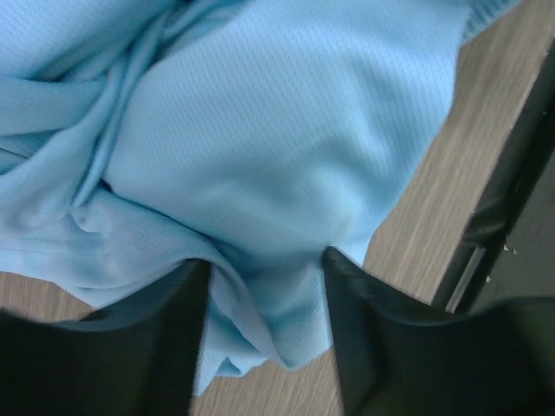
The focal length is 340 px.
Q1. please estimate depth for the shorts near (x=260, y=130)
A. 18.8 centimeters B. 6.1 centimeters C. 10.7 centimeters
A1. C.

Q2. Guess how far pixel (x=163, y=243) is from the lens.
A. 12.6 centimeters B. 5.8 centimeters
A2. A.

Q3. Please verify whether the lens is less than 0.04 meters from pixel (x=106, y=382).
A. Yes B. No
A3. B.

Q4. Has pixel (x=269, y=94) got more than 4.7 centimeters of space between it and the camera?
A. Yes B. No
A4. A.

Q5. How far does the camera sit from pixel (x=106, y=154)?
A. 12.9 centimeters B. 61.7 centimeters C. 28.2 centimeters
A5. A.

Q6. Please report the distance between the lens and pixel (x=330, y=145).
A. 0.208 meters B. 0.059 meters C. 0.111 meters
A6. C.

